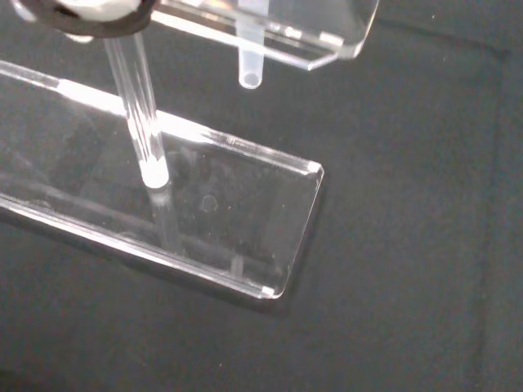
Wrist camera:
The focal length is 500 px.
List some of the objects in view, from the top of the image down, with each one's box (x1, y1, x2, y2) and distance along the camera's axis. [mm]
translucent plastic tube: [235, 0, 270, 89], 203 mm
translucent plastic tube: [104, 33, 169, 189], 217 mm

